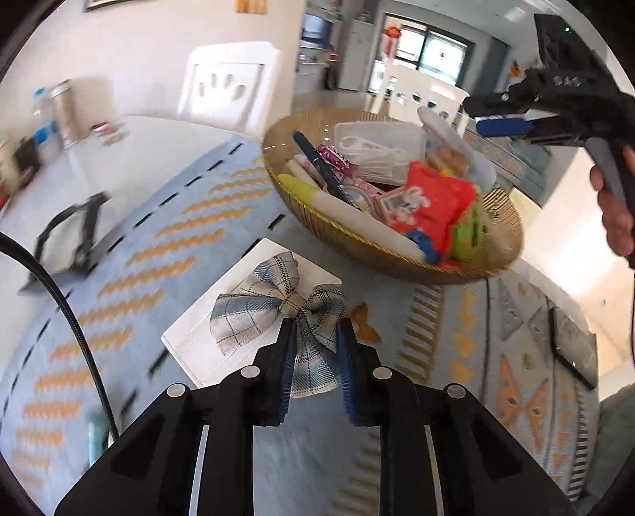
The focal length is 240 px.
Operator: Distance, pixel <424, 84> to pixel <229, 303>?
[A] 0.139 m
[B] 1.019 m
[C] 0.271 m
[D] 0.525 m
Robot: [B] 1.019 m
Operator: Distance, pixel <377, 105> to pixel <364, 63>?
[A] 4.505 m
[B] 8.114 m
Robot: [A] 4.505 m
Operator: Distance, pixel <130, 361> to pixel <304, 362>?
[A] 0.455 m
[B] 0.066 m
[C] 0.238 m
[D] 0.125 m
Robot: [D] 0.125 m
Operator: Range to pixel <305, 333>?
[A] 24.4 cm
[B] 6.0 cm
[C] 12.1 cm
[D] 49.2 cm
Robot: [C] 12.1 cm
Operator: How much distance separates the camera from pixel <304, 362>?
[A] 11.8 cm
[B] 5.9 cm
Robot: [A] 11.8 cm
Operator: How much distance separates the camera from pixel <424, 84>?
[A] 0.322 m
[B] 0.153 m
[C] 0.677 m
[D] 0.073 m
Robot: [C] 0.677 m
